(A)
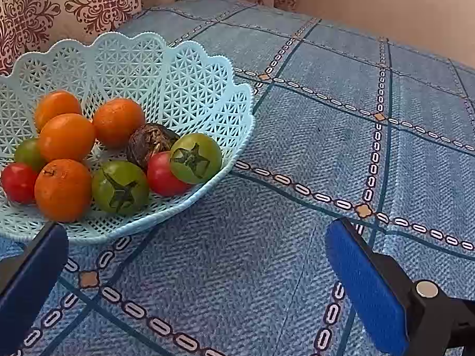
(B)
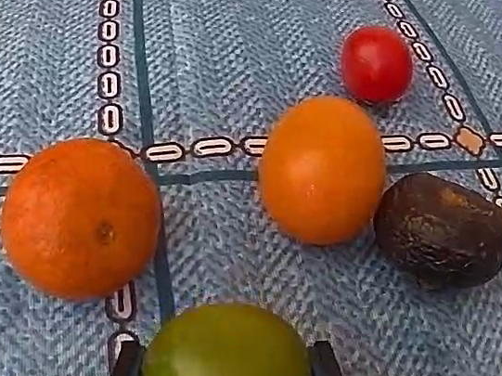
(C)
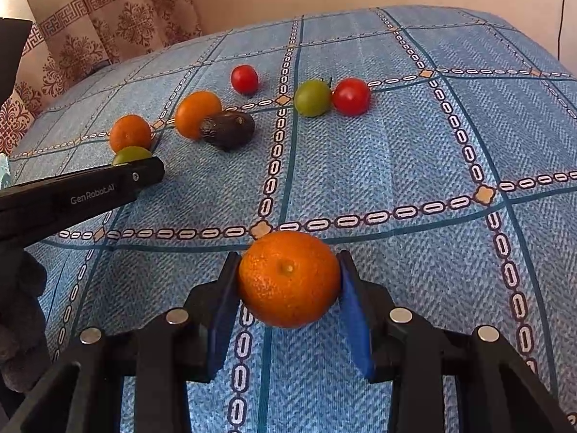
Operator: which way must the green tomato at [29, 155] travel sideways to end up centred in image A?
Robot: Right
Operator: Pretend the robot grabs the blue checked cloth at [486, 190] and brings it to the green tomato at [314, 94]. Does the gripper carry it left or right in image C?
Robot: Left
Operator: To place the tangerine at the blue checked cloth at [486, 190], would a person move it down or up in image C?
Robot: Up
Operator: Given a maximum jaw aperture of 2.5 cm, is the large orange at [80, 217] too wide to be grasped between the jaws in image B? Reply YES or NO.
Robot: YES
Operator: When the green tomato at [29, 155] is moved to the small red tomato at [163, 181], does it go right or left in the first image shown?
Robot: Right
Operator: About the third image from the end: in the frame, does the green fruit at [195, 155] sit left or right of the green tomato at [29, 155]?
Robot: Right
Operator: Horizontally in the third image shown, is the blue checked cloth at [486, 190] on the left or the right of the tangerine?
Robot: Right
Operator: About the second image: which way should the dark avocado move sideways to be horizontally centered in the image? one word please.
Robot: Left
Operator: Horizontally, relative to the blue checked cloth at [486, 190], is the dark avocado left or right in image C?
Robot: Left
